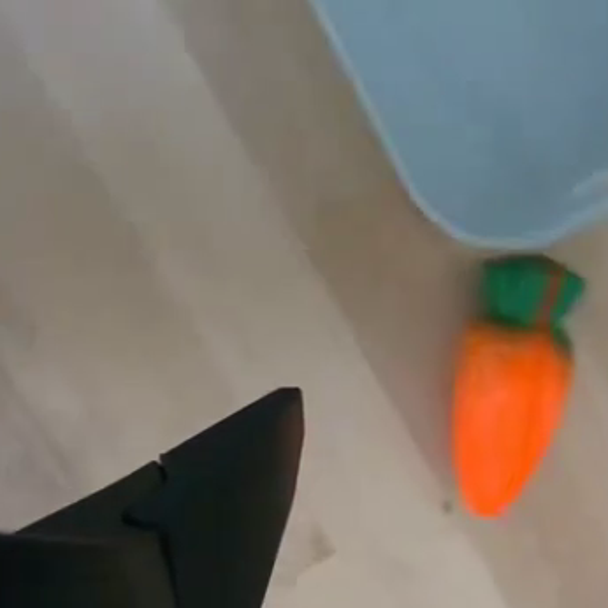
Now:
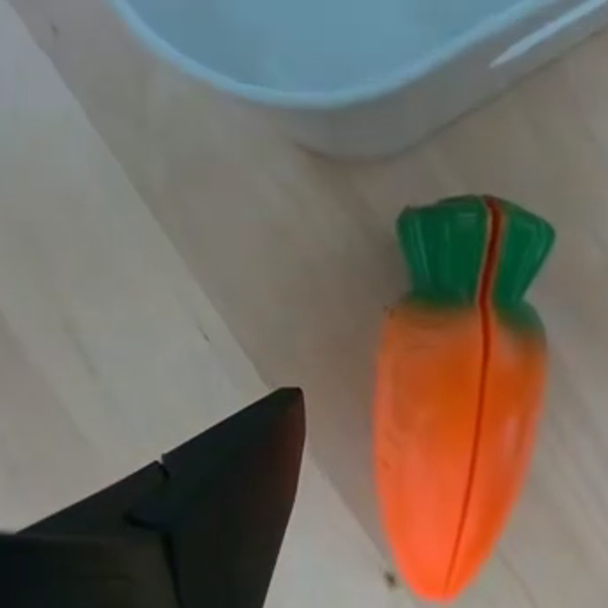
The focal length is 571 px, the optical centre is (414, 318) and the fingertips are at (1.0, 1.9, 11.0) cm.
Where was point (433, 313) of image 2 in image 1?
[506, 333]
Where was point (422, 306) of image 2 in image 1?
[497, 327]
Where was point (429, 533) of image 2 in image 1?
[490, 474]
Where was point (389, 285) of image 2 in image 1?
[463, 305]
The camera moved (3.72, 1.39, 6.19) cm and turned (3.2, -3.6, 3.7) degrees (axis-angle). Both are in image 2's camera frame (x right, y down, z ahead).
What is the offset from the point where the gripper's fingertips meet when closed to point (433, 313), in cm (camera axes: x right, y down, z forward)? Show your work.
Match in image 1: (506, 333)
Lens distortion: small
With the camera's turn undone = (506, 333) rotated by (-3.2, 3.6, -3.7) degrees = (545, 358)
Parallax in x = 545 - 433 = 112 px
Pixels from centre = 545 - 414 = 131 px
Depth = (focal length * move right - pixels from centre * move ahead) / parallax = (571 * 3.72 - 131 * 6.19) / 112 = (2124.12 - 810.89) / 112 = 1313.23 / 112 = 11.7 cm
Right of the camera = (x - centre x) * depth / focal length = (433 - 414) * 11.7 / 571 = 0.4 cm
Down from the camera = (y - centre y) * depth / focal length = (313 - 318) * 11.7 / 571 = -0.1 cm
Offset = (right, down, depth) - fingertips = (0.4, -0.1, 11.7) - (1.0, 1.9, 11.0) = (-0.6, -2.0, 0.7) cm
Between the fingers? maybe
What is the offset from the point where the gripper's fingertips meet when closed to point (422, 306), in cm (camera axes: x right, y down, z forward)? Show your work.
Match in image 1: (497, 327)
Lens distortion: small
With the camera's turn undone = (497, 327) rotated by (-3.2, 3.6, -3.7) degrees = (536, 353)
Parallax in x = 536 - 422 = 114 px
Pixels from centre = 536 - 414 = 122 px
Depth = (focal length * move right - pixels from centre * move ahead) / parallax = (571 * 3.72 - 122 * 6.19) / 114 = (2124.12 - 755.18) / 114 = 1368.94 / 114 = 12.0 cm
Right of the camera = (x - centre x) * depth / focal length = (422 - 414) * 12.0 / 571 = 0.2 cm
Down from the camera = (y - centre y) * depth / focal length = (306 - 318) * 12.0 / 571 = -0.3 cm
Offset = (right, down, depth) - fingertips = (0.2, -0.3, 12.0) - (1.0, 1.9, 11.0) = (-0.8, -2.2, 1.0) cm
Between the fingers? no
